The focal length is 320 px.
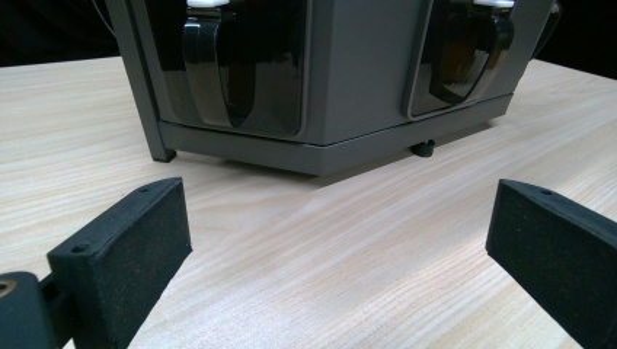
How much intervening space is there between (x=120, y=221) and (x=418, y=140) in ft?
0.87

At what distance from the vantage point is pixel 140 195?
7.8 centimetres

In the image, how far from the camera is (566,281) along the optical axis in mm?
79

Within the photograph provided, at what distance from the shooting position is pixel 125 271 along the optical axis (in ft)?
0.21

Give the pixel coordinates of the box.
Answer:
(357, 71)

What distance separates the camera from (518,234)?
8.9 centimetres

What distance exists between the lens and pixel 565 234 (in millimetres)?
78

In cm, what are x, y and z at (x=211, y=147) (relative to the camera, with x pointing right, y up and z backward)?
(-7.7, 2.2, -25.3)

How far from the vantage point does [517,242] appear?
0.09m

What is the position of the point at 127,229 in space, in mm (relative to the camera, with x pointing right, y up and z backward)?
(-37, -11, -64)

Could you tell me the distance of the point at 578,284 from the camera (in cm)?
7.6

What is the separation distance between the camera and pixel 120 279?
0.06 m

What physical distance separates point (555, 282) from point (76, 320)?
110 mm
